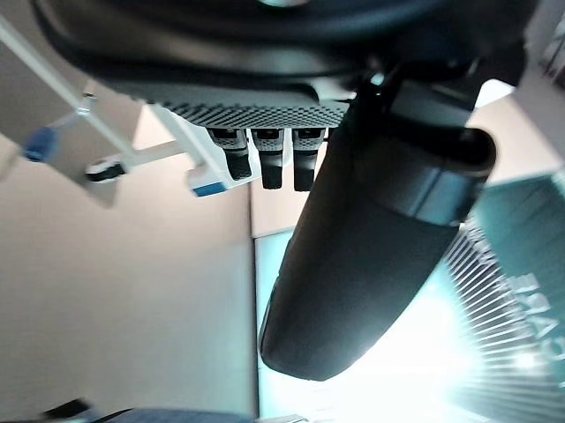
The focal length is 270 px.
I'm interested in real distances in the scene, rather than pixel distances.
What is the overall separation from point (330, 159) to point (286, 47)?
0.024 meters

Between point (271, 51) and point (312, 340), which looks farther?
point (312, 340)

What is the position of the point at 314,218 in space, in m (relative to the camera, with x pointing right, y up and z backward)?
(0.005, 0.001, -0.064)

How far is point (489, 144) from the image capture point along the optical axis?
0.052m

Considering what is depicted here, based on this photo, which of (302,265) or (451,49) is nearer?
(451,49)

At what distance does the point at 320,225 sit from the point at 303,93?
0.031 metres

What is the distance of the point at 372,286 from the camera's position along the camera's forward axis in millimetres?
59

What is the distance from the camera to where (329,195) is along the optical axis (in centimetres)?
6.1

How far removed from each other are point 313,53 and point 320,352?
0.223 feet

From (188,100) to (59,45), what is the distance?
0.93 inches

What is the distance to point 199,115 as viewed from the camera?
7.7 centimetres

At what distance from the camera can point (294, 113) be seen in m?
0.077

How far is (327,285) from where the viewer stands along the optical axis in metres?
0.063

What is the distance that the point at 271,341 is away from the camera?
69mm

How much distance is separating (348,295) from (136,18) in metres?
0.065

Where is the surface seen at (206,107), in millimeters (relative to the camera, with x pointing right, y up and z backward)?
(-23, 30, -70)

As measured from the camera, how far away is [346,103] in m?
0.069

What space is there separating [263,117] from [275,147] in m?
0.083

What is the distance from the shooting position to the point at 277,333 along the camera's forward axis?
0.222ft

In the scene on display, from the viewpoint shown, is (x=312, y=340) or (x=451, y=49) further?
(x=312, y=340)

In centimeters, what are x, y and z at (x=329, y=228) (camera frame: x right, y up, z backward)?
(0.8, -0.2, -6.0)
